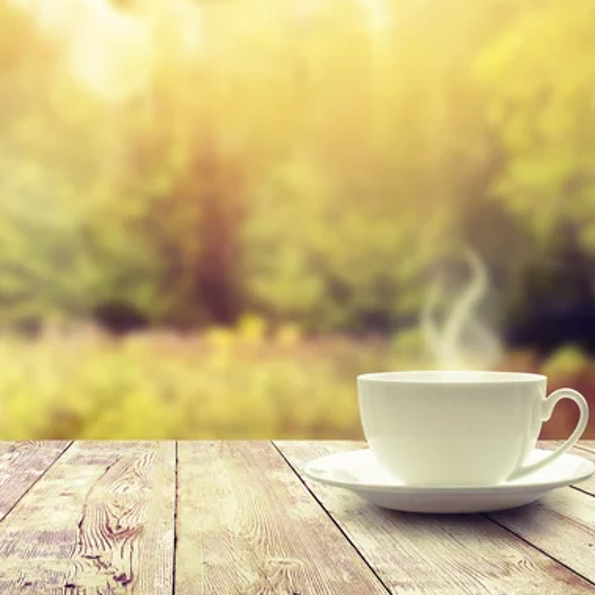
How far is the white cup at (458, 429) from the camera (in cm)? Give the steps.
Edge pixels: (360, 421), (588, 421)
Physical span ≈ 13.7 cm
Span in the image = 588 - 360 = 228 px
Focal length ≈ 1080 px
Distance from the camera = focal length * physical span / span in the image = 1080 * 13.7 / 228 = 64.9 cm
